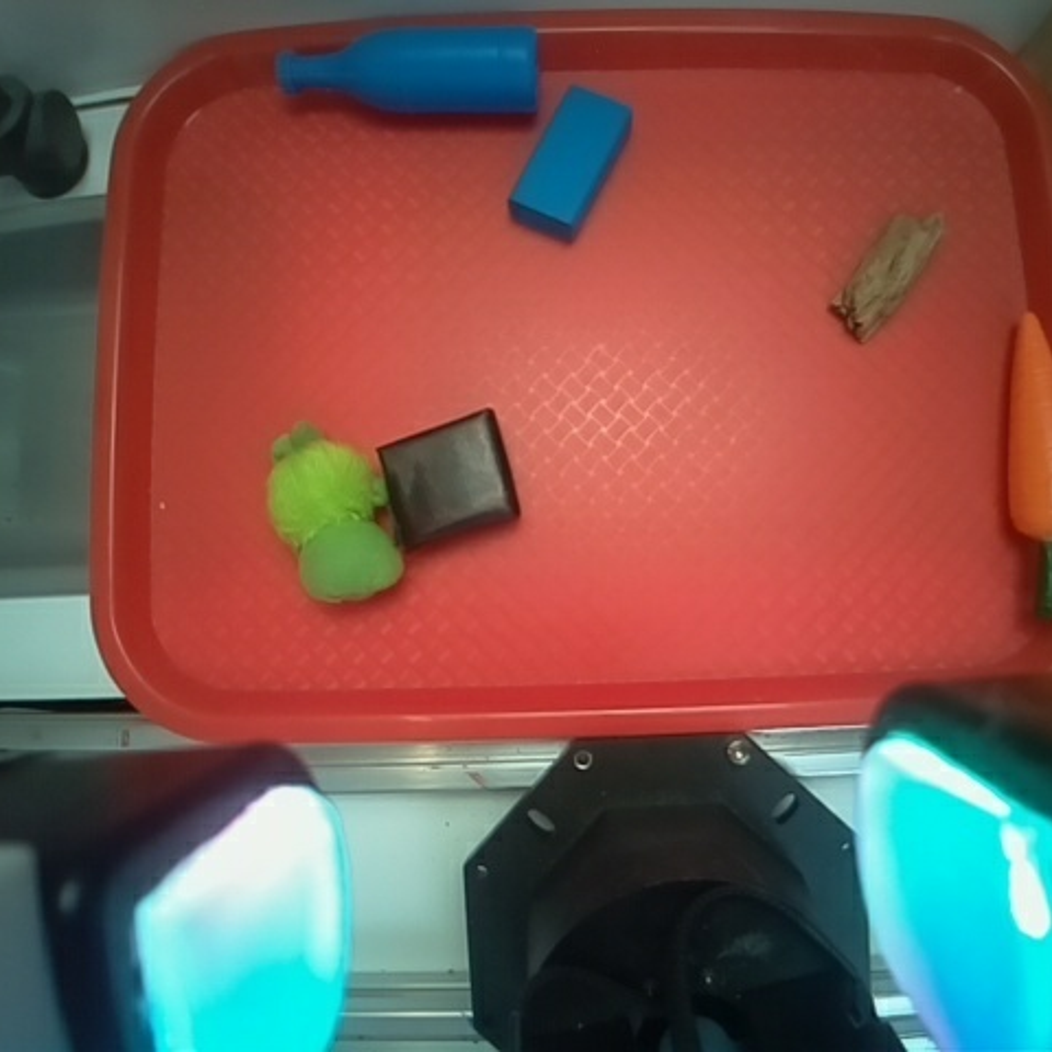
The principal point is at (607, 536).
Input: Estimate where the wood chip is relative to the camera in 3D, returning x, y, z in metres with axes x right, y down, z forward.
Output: (0.124, -0.114, 0.311)
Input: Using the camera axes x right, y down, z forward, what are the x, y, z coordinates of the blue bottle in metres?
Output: (-0.082, -0.199, 0.297)
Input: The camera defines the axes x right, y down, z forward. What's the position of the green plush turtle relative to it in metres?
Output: (-0.112, -0.009, 0.285)
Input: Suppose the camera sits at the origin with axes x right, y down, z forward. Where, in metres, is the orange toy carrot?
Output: (0.182, -0.041, 0.294)
